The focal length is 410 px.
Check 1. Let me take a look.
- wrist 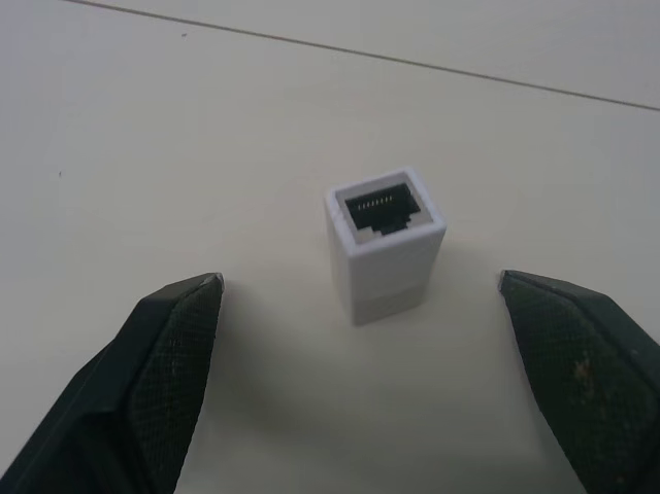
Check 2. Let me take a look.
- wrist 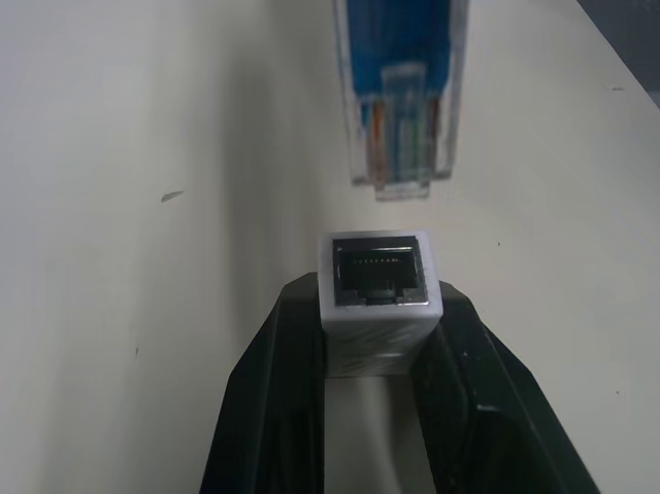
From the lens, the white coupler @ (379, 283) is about 0.072 metres away.
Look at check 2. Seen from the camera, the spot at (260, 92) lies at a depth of 0.151 metres.
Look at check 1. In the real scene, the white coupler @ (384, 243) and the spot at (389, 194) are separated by 0.014 metres, point to point.
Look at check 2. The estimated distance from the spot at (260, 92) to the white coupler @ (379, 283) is 0.108 metres.
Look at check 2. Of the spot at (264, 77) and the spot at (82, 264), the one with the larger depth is the spot at (264, 77).
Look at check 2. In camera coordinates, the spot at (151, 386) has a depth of 0.094 metres.
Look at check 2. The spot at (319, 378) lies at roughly 0.068 metres from the camera.
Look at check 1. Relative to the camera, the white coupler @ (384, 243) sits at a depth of 0.082 metres.
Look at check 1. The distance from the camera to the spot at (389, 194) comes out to 0.091 metres.
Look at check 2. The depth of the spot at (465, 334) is 0.069 metres.
